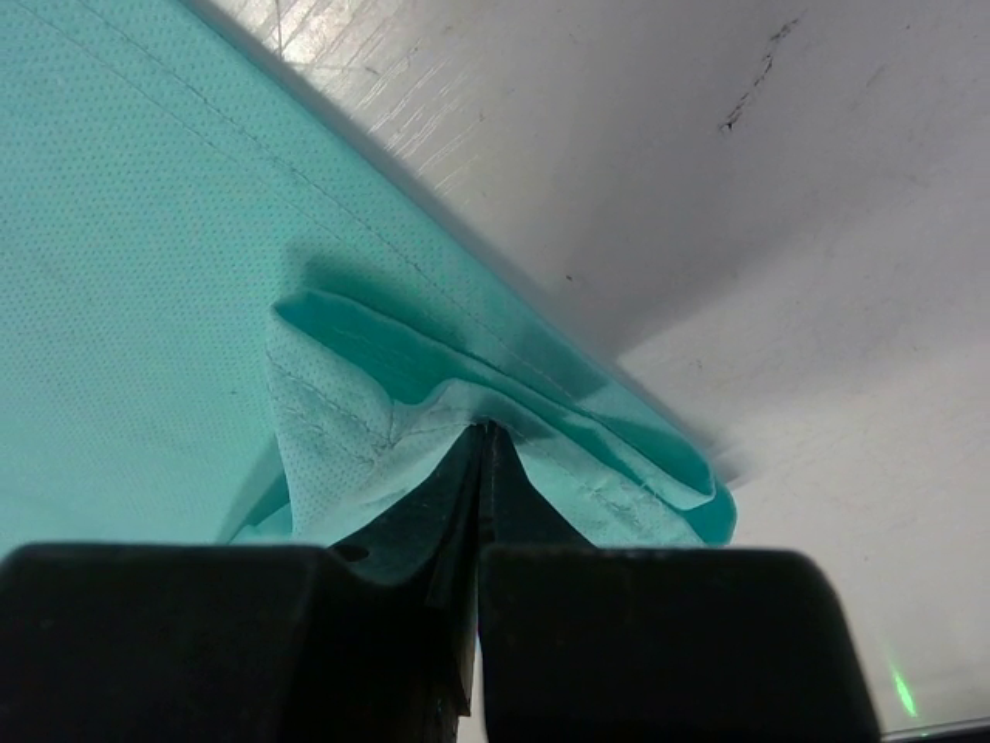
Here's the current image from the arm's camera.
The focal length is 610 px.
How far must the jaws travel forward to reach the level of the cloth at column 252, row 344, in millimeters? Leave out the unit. 10
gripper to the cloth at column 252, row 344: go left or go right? left
